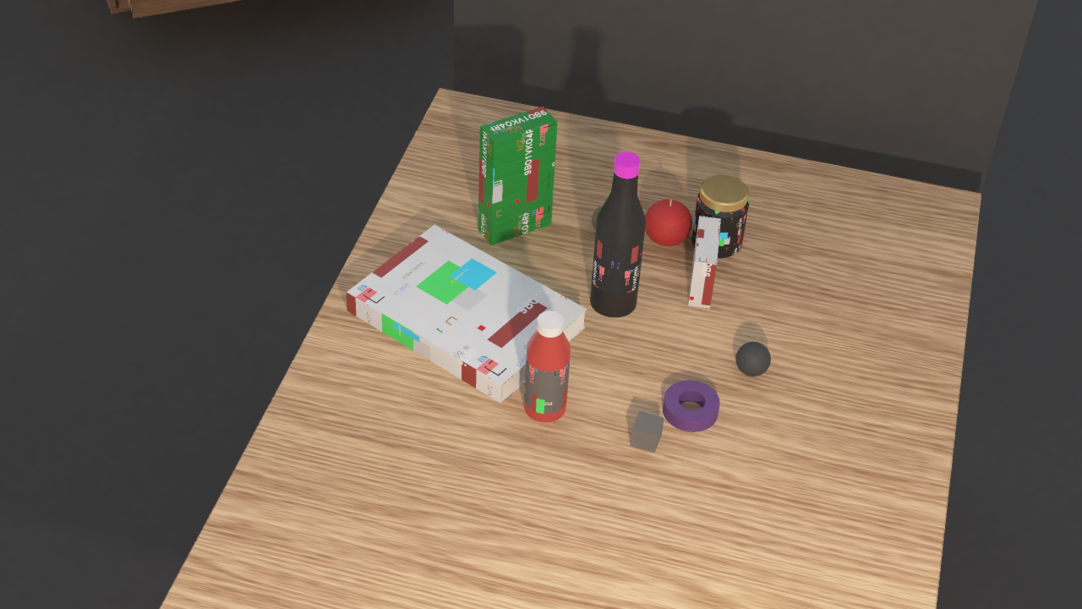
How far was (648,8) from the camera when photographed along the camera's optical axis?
2.335 metres

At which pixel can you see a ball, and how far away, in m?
[753, 359], 1.962 m

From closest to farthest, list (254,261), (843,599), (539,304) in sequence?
(843,599) → (539,304) → (254,261)

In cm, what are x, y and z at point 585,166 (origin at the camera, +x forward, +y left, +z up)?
(227.7, -6.2, 19.4)

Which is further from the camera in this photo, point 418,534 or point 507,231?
point 507,231

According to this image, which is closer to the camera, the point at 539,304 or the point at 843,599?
the point at 843,599

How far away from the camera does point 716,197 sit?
2088mm

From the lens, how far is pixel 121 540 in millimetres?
2557

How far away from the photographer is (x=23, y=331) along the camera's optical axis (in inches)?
113.45

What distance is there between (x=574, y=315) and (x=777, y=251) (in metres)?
0.324

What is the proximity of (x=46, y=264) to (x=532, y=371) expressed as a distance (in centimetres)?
146.4

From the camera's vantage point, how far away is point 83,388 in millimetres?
2789

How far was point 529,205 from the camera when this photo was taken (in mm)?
2134

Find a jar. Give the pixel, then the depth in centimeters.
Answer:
(725, 207), 208.3 centimeters

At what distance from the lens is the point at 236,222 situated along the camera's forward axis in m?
3.120

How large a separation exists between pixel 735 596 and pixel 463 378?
434mm

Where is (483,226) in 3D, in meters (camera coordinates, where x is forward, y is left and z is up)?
(2.148, 0.077, 0.103)

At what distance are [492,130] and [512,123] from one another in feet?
0.097

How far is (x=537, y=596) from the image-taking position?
68.46 inches
